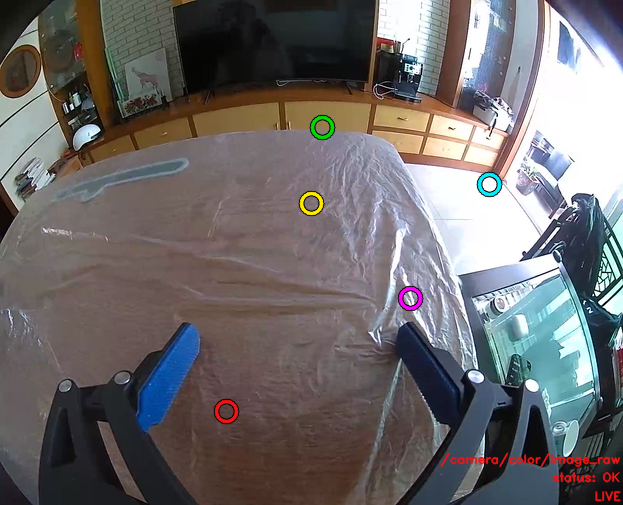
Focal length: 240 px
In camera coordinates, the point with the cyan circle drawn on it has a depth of 157.9 centimeters.
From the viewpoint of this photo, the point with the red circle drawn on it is 9.3 centimeters away.
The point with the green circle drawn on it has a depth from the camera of 138.6 centimeters.
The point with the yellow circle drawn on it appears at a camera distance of 17.2 centimeters.
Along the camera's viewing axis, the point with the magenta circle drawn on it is 12.8 centimeters out.
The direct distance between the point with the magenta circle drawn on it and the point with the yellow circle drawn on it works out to 9.5 centimeters.
